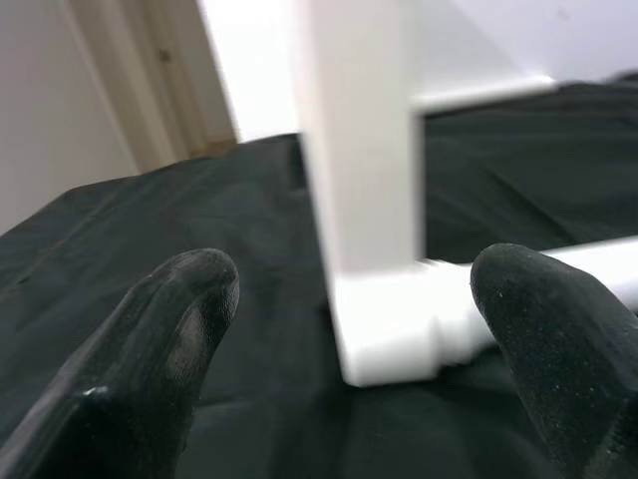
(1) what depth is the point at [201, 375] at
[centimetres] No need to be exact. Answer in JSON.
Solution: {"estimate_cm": 8}
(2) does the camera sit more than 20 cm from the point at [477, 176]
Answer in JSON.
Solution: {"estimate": true}
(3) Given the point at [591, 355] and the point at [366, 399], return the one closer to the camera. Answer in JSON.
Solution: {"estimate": "point at [591, 355]"}
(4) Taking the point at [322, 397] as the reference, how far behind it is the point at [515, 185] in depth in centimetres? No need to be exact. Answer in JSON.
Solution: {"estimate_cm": 18}
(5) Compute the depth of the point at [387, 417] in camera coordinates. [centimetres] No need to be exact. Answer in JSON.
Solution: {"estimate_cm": 16}
